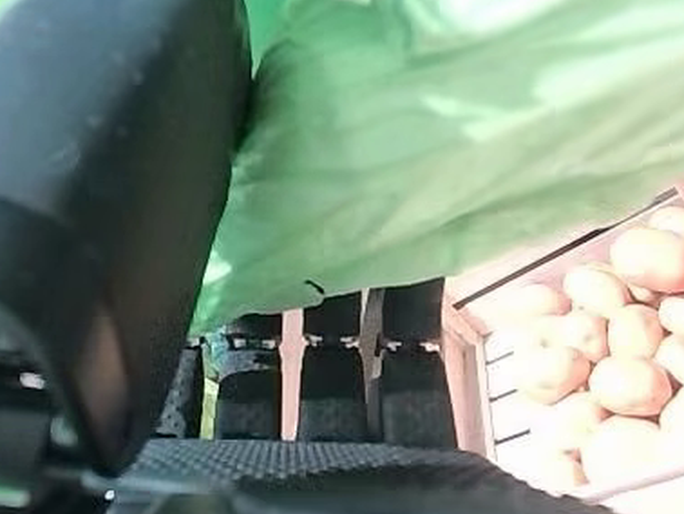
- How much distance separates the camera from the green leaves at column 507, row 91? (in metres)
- roughly 0.102 m
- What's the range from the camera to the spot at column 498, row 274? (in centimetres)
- roughly 79.9 cm
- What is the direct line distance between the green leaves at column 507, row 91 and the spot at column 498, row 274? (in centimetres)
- roughly 72.4 cm
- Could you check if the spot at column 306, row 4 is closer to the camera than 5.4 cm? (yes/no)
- no
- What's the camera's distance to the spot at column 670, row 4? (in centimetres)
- roughly 10.3 cm
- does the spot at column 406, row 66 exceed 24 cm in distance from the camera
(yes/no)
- no
